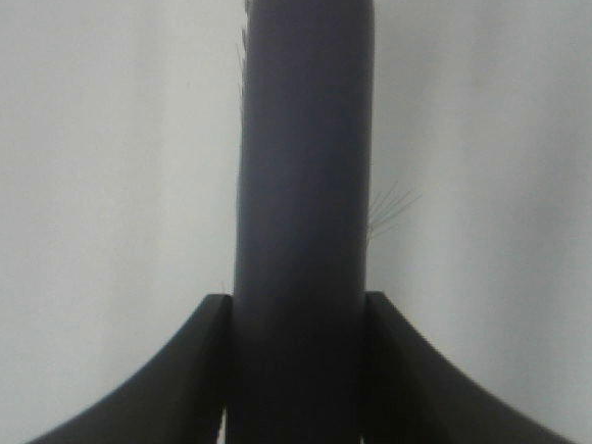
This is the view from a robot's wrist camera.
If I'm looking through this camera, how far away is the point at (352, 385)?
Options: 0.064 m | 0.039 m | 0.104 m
0.104 m
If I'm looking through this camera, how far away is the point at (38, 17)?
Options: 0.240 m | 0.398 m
0.240 m
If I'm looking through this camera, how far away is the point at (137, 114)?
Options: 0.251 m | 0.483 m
0.251 m
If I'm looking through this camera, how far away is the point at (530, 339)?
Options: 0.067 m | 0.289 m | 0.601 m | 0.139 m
0.289 m
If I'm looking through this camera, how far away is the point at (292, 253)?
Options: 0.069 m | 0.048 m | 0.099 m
0.099 m
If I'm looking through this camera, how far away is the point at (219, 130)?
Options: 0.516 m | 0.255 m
0.255 m
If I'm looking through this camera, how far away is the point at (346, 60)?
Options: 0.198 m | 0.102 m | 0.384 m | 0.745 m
0.102 m
